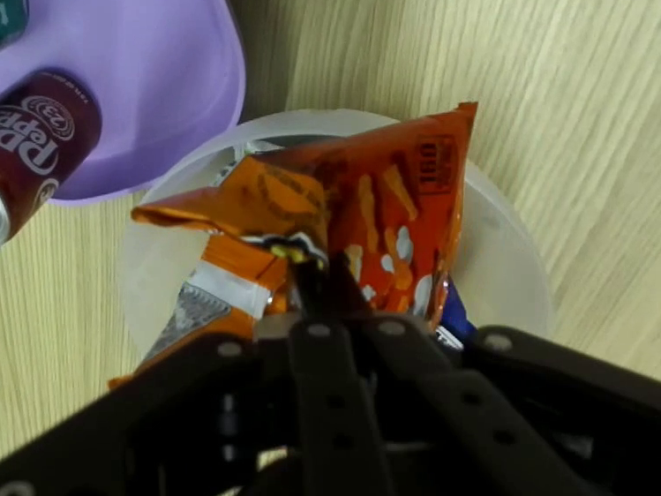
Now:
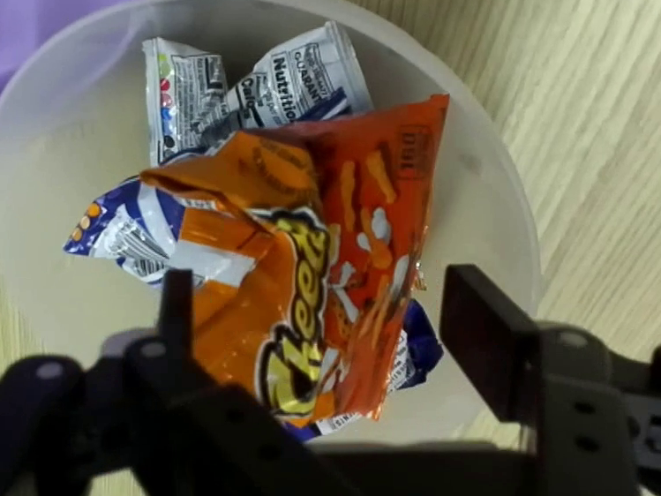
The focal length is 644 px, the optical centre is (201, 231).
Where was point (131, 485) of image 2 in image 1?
hidden
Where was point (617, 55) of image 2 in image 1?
[600, 149]
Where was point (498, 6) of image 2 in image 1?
[509, 114]
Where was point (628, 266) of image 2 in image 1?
[614, 300]
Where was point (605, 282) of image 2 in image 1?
[596, 312]
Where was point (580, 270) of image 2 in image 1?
[576, 304]
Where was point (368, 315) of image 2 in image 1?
hidden
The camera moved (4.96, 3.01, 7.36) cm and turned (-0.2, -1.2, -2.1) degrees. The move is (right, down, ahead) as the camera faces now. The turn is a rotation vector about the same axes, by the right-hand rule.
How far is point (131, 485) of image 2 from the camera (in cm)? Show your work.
Match in image 1: hidden, so can't triangulate
Depth ≈ 49.4 cm
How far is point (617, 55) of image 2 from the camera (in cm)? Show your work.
Match in image 1: (600, 149)
Lens distortion: small
With the camera's turn undone = (600, 149) rotated by (0.2, 1.2, 2.1) degrees = (622, 161)
Disparity in y = 161 − 55 = 106 px
Pixels from centre = 161 − 231 = -70 px
Depth = (focal length × move down − pixels from centre × move ahead) / disparity = (644 × 3.01 − (-70) × 7.36) / 106 = (1938.44 − (-515.2)) / 106 = 2453.64 / 106 = 23.1 cm
